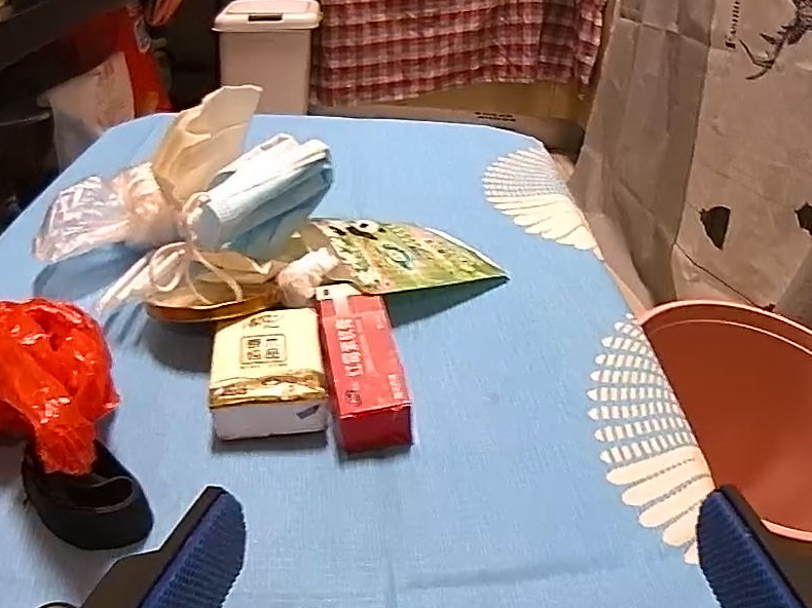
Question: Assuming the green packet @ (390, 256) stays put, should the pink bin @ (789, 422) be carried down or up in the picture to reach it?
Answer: Up.

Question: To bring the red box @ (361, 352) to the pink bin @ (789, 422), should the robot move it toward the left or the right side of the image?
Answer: Right.

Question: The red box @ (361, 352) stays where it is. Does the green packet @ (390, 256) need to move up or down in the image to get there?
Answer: Down.

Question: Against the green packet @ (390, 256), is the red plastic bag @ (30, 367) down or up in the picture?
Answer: Down.

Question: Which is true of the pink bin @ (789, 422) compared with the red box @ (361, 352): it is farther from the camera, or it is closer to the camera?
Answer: Farther.

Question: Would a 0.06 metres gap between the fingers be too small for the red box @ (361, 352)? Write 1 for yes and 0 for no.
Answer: 0

